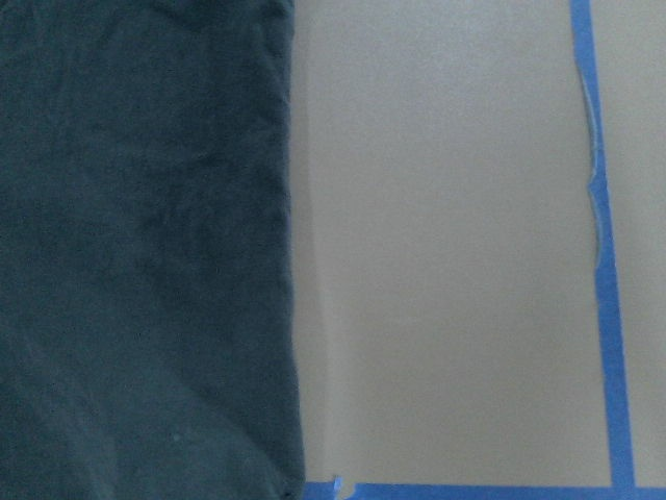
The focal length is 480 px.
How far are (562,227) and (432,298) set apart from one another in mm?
70

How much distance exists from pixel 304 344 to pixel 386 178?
0.091m

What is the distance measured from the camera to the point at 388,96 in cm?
24.4

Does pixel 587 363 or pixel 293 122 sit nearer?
pixel 587 363

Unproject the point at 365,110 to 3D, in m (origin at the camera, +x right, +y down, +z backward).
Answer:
(0.016, -0.070, -0.244)

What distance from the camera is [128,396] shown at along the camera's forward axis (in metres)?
0.230

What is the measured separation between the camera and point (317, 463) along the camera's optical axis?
22.4 cm

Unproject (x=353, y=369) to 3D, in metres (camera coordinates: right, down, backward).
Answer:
(0.009, 0.057, -0.228)

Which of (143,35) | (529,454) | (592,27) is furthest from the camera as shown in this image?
(143,35)

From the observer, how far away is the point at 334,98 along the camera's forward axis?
24.7cm

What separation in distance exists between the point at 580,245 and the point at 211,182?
181mm

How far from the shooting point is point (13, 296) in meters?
0.245

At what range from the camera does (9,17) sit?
0.879 feet

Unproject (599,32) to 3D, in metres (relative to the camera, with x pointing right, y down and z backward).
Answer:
(0.131, -0.107, -0.237)

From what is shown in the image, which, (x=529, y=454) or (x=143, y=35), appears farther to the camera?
(x=143, y=35)

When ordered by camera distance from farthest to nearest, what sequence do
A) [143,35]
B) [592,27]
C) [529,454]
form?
1. [143,35]
2. [592,27]
3. [529,454]

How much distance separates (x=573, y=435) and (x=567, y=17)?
0.201 metres

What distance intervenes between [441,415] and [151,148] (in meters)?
0.197

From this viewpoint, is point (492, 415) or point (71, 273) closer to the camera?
point (492, 415)

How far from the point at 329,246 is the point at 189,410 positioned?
102 mm

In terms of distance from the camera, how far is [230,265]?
0.777 ft

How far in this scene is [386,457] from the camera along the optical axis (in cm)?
22.1

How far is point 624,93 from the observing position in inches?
9.13
